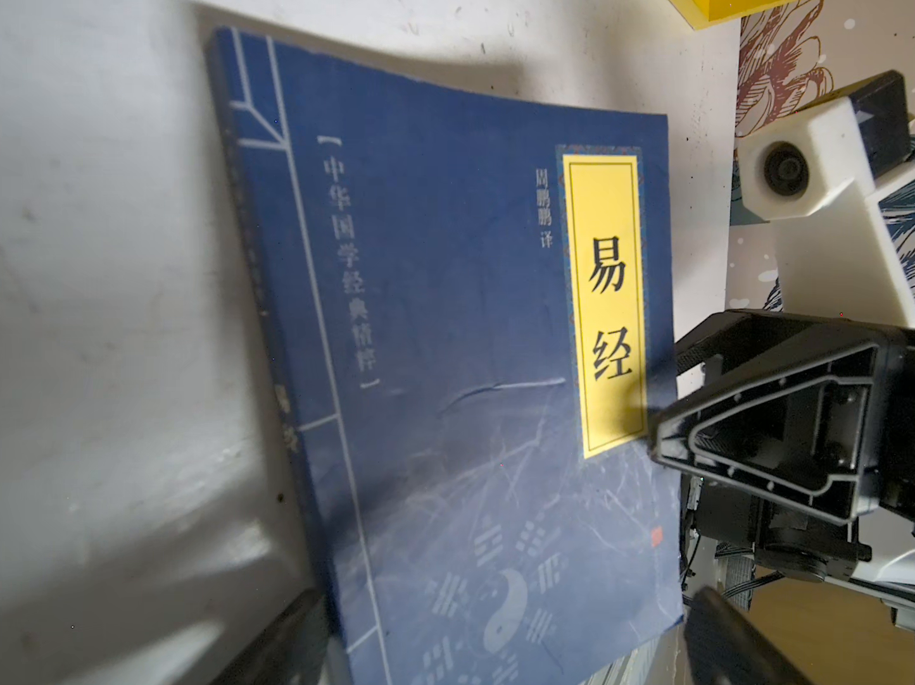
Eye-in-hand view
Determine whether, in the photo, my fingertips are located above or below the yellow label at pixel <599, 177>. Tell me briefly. In the photo, the fingertips are below the yellow label at pixel <599, 177>.
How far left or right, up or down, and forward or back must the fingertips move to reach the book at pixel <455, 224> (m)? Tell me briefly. 0.01 m left, 0.07 m up and 0.05 m forward.
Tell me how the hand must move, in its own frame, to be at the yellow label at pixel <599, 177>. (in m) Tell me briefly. Should be 0.03 m right, 0.08 m up and 0.09 m forward.
